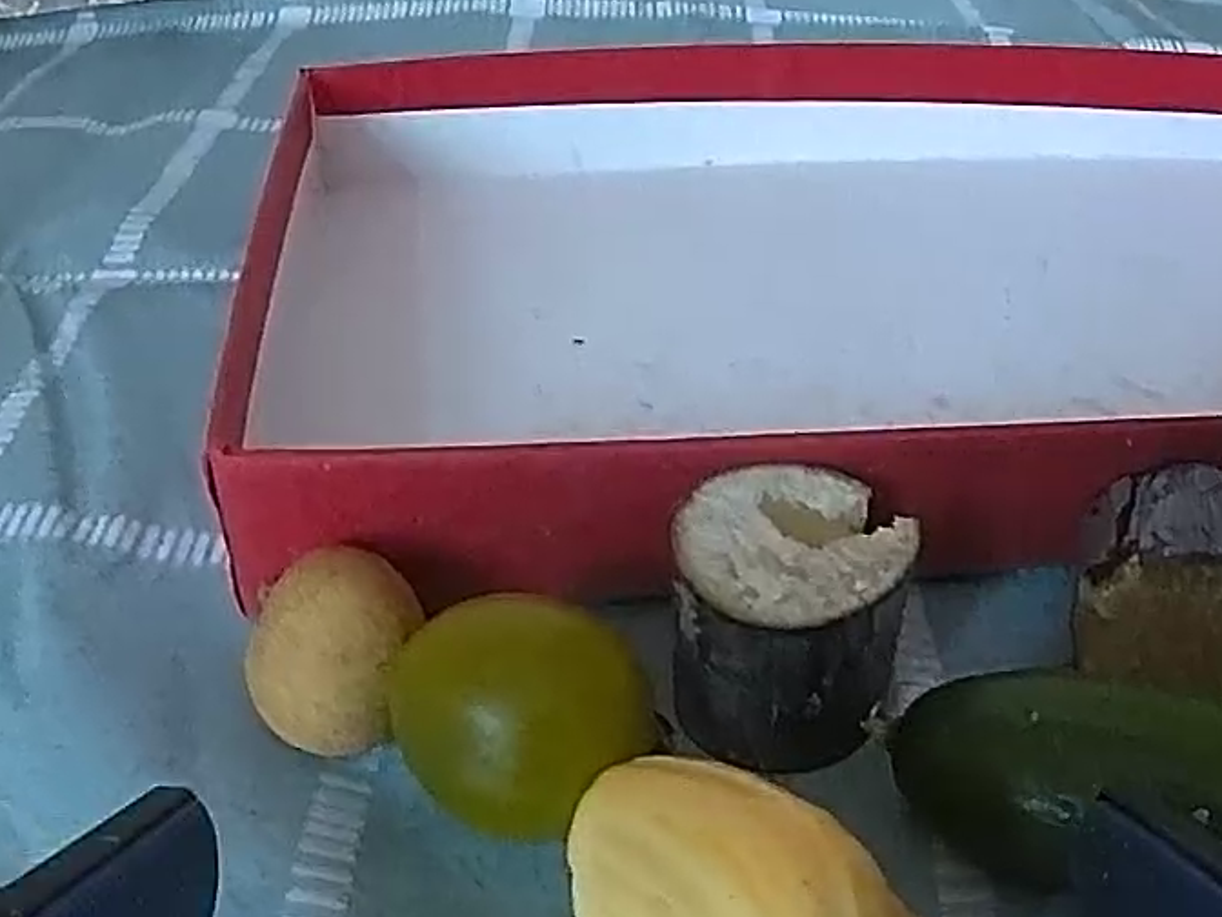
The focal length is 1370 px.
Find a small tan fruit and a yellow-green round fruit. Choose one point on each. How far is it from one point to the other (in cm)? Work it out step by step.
Small tan fruit: at (335, 623), depth ~ 19.0 cm
Yellow-green round fruit: at (517, 695), depth ~ 17.3 cm
Gap in the image plane ~ 2.9 cm
Depth gap = 19.0 - 17.3 = 1.7 cm
Total distance = sqrt(gap in the image plane**2 + depth gap**2) = sqrt(2.9**2 + 1.7**2) = 3.4 cm
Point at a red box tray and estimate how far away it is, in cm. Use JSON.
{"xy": [537, 293], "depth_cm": 31.3}
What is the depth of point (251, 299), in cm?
25.5
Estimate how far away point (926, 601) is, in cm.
23.6
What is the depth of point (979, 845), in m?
0.18
